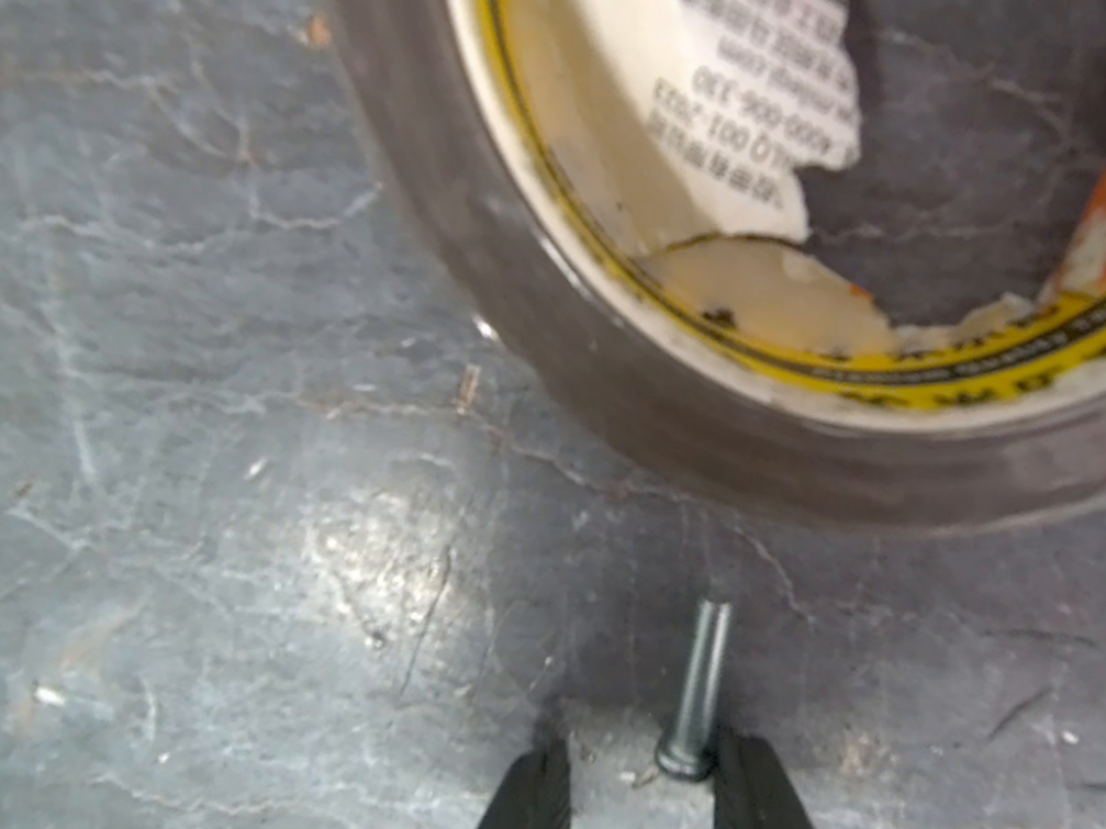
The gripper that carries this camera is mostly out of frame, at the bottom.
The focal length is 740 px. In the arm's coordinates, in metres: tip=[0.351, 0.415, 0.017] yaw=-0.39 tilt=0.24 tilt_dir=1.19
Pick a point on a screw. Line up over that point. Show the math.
Screw: pixel (683, 748)
Spot straight below the gripper: (647, 781)
Error right in the image ≈ 0.004 m
Error up in the image ≈ 0.005 m
Image right, in the arm's axes = (cos(yaw), sin(yaw)) = (cos(-0.39), sin(-0.39)) = (0.925, -0.380)
Image up, in the arm's axes = (-sin(yaw), cos(yaw)) = (0.380, 0.925)
Move = error right × image right + error up × image up = 0.004 × (0.925, -0.380) + 0.005 × (0.380, 0.925) = (0.006, 0.003) m
New position = tip + move = (0.351, 0.415) + (0.006, 0.003) = (0.357, 0.418) m
Distance to move = √(0.006² + 0.003²) = 0.007 m
Lined up to begin with (within 0.02 m)? 0.007 < 0.02, so yes
